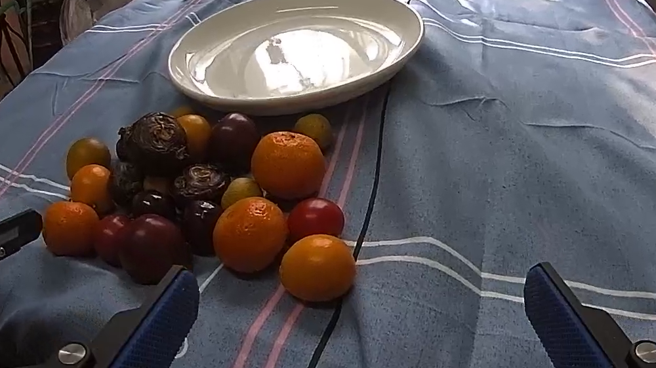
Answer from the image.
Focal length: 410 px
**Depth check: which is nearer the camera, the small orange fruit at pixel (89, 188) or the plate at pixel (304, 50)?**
the small orange fruit

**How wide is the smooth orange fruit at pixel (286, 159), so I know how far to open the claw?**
4.5 centimetres

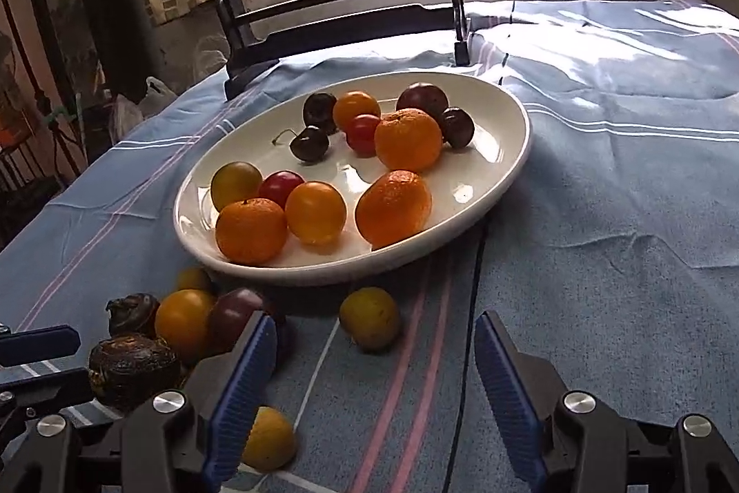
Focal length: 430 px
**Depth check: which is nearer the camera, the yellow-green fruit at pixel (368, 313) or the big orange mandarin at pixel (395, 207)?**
the yellow-green fruit

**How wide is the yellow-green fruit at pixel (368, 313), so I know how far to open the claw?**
2.5 centimetres

